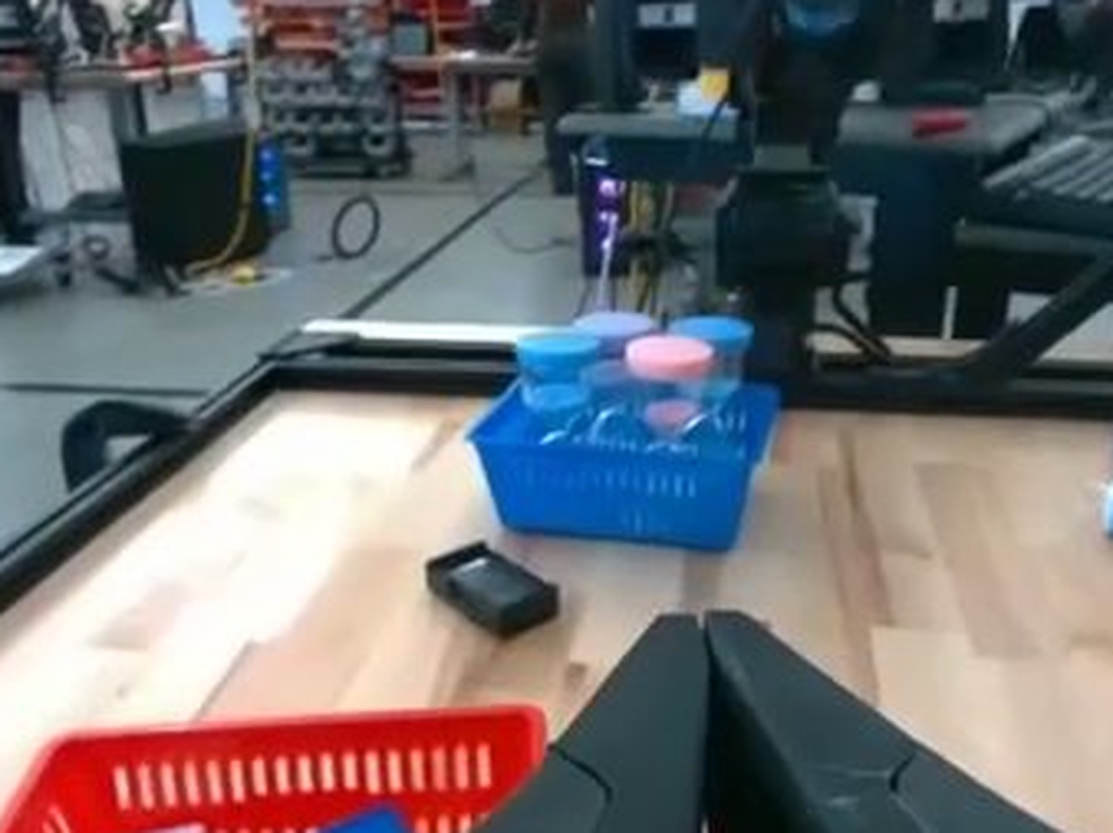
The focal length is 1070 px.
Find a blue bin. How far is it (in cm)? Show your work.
Location: (650, 495)
Endpoints: (482, 467), (755, 467)
Size in the image = 755 − 482 = 273 px
Real size ≈ 14.0 cm
Depth = focal length × real size ÷ size in the image = 1070 × 14.0 ÷ 273 = 54.9 cm
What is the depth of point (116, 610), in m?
0.502
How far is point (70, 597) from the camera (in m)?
0.512
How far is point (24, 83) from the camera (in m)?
3.959
